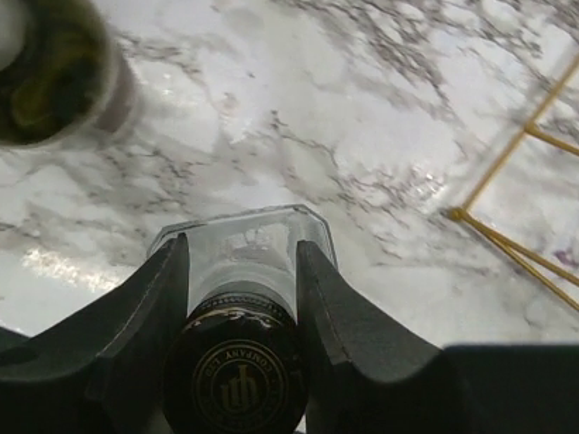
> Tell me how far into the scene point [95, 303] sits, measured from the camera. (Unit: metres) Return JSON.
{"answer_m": 0.097}
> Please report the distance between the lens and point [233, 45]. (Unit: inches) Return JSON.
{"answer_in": 15.8}
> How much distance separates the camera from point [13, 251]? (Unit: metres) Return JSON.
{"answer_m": 0.387}
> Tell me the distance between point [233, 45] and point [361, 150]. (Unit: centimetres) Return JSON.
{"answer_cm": 12.5}
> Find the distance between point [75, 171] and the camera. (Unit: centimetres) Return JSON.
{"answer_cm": 38.9}
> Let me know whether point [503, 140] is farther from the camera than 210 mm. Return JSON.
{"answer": true}
